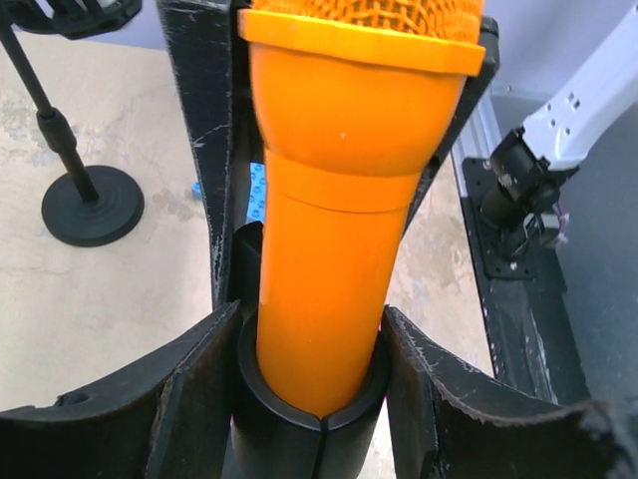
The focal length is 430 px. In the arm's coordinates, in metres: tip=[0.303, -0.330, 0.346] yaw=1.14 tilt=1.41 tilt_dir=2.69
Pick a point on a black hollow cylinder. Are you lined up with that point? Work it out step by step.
Black hollow cylinder: pixel (290, 444)
Spot straight below the gripper: (310, 313)
Error right in the picture ≈ -0.005 m
Error up in the picture ≈ -0.043 m
Picture right, in the arm's axes = (cos(yaw), sin(yaw)) = (cos(1.14), sin(1.14)) = (0.418, 0.909)
Picture up, in the arm's axes = (-sin(yaw), cos(yaw)) = (-0.909, 0.418)
Move = error right × picture right + error up × picture up = -0.005 × (0.418, 0.909) + (-0.043) × (-0.909, 0.418) = (0.037, -0.023) m
Target = tip + move = (0.303, -0.330) + (0.037, -0.023) = (0.340, -0.353) m
Length of the move = √(0.037² + (-0.023)²) = 0.044 m
Lined up (within 0.02 m)? 0.044 ≥ 0.02, so no
